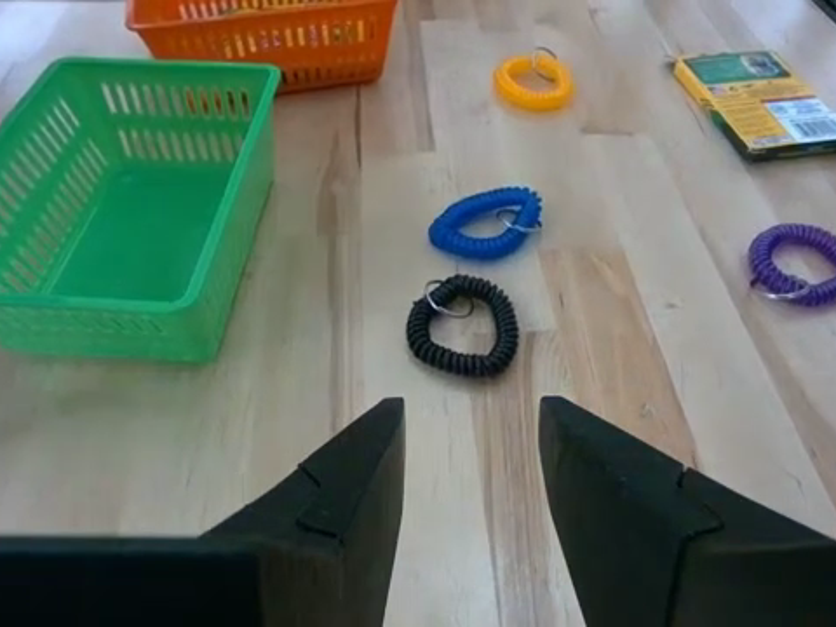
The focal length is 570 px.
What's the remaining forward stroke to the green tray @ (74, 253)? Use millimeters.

169 mm

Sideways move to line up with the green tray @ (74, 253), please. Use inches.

7.1 in left

